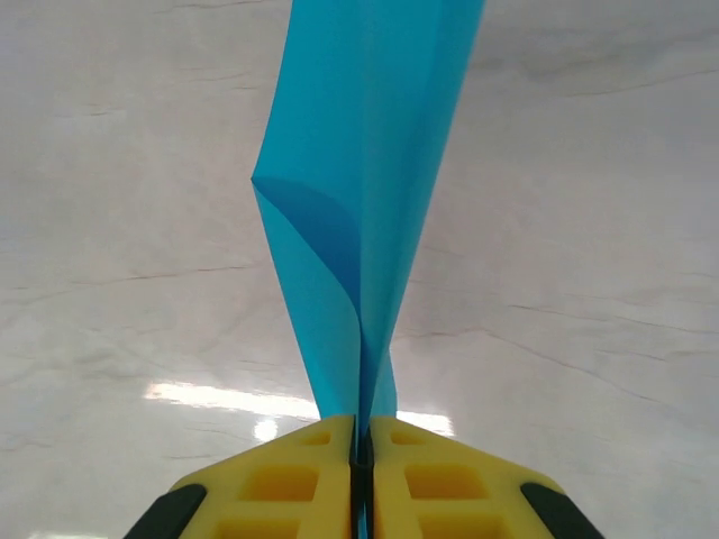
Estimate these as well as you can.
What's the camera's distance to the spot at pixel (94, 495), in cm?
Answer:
The camera is 24.4 centimetres from the spot at pixel (94, 495).
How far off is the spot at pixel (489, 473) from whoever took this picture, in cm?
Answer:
Estimated at 6.4 centimetres.
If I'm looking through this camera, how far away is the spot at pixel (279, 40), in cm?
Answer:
It's 19.8 centimetres away.
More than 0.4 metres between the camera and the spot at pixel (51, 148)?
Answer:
no
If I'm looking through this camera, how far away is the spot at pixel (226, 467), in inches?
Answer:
Around 2.7 inches.
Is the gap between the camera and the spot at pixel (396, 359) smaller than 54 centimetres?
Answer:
yes
